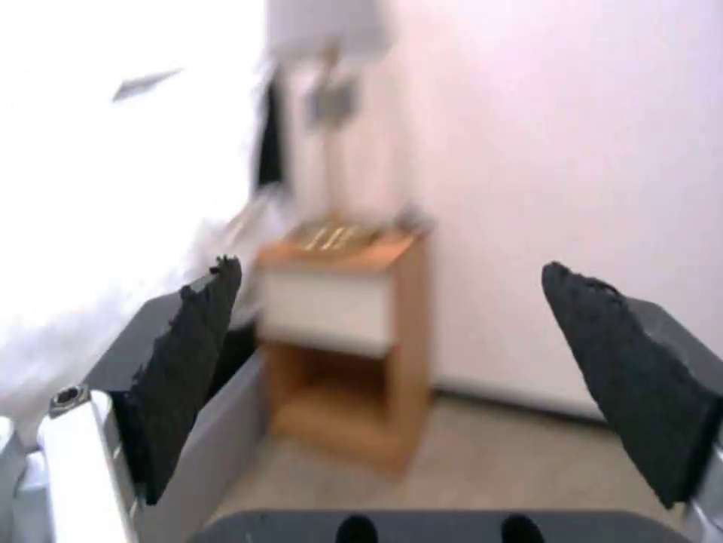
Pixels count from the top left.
Measured from the camera, the spot at (x=307, y=191) is 126 cm away.
From the viewpoint of this photo, the nightstand seen at (x=346, y=332) is 89 cm away.
distance from the nightstand seen at (x=346, y=332) to the spot at (x=307, y=191) is roughly 51 cm
Measured point to point, the spot at (x=318, y=402) and the spot at (x=296, y=473) are 17 cm apart.
The distance from the camera to the spot at (x=411, y=215) is 111 cm.
